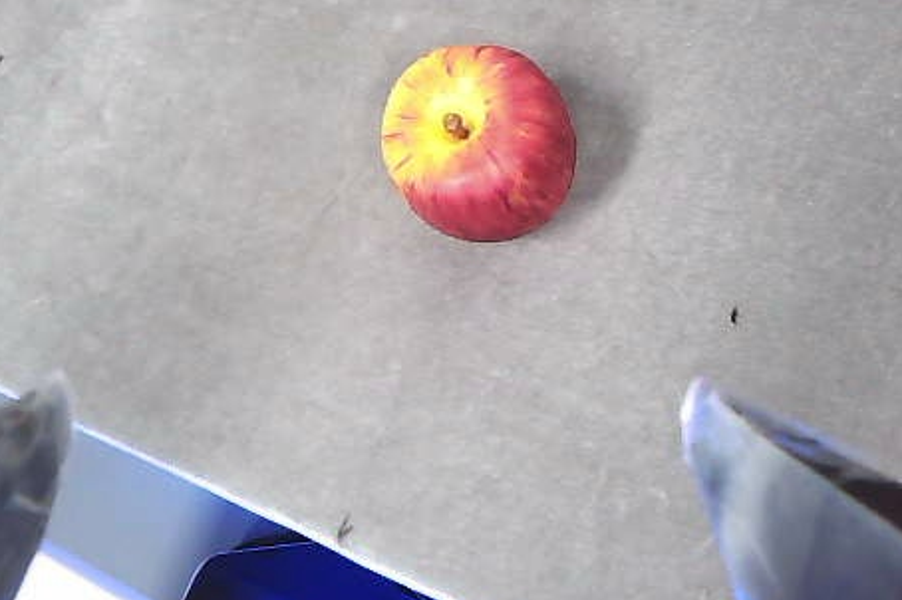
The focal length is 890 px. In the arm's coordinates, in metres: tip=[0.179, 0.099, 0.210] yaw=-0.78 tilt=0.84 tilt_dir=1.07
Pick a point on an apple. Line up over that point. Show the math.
Apple: at (477, 144)
Spot straight below the gripper: (550, 547)
Offset right in the image ≈ -0.009 m
Offset up in the image ≈ 0.125 m
Image right, in the arm's axes = (cos(yaw), sin(yaw)) = (cos(-0.78), sin(-0.78)) = (0.711, -0.703)
Image up, in the arm's axes = (-sin(yaw), cos(yaw)) = (0.703, 0.711)
Move = offset right × image right + offset up × image up = -0.009 × (0.711, -0.703) + 0.125 × (0.703, 0.711) = (0.081, 0.095) m
Target = tip + move = (0.179, 0.099) + (0.081, 0.095) = (0.260, 0.194) m
Length of the move = √(0.081² + 0.095²) = 0.125 m
Lined up to begin with (within 0.02 m)? 0.125 ≥ 0.02, so no
